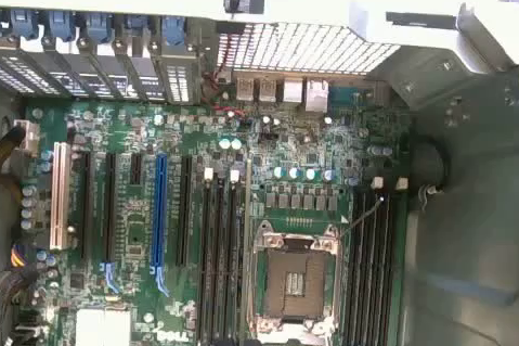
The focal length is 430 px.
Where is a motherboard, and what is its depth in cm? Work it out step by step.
Location: (183, 228)
Edge pixels: (34, 260), (402, 244)
Size in the image = √((402 - 34)² + (260 - 244)²) = 368 px
Physical size ≈ 30.3 cm
Depth = focal length · physical size / size in the image = 430 · 30.3 / 368 = 35.4 cm
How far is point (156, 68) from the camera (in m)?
0.26
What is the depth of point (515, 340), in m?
0.23
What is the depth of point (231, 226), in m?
0.35
